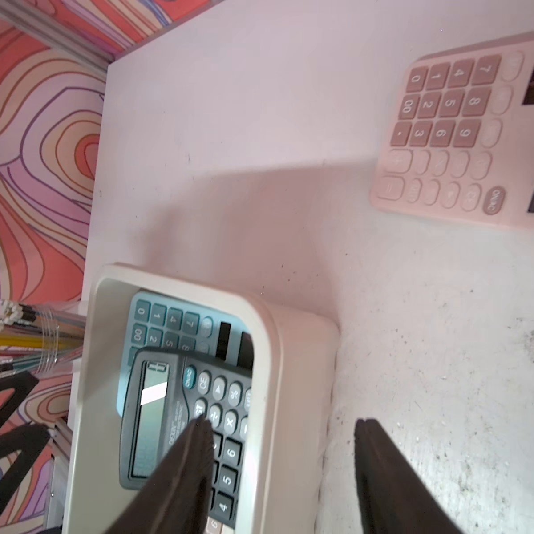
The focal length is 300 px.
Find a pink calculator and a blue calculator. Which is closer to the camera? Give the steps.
Pink calculator: pixel (509, 121), depth ~ 20.5 cm
Blue calculator: pixel (171, 323), depth ~ 28.5 cm
Depths: 20.5 < 28.5
Closer to the camera: pink calculator
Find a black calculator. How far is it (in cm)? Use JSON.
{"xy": [183, 384], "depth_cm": 25.1}
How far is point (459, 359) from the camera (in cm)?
23.5
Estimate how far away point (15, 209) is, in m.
0.561
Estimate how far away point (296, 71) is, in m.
0.347
